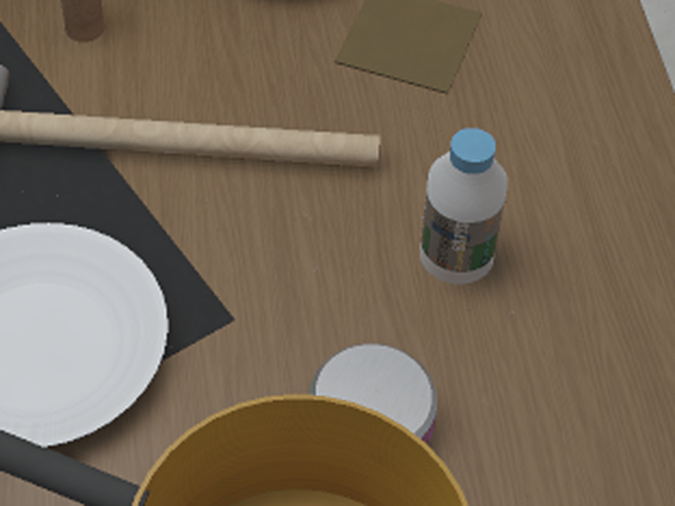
1. Out of the hammer at pixel (133, 135) and the surface at (355, 453), which is closer in?
the surface at (355, 453)
2. Out of the surface at (349, 145) and the surface at (282, 465), which is closer in?
the surface at (282, 465)
3. What's the z-distance of the surface at (403, 314) from the camera?
109.1 cm
4. Where along the depth axis is the surface at (518, 314), counting from the camera?
109.4 cm
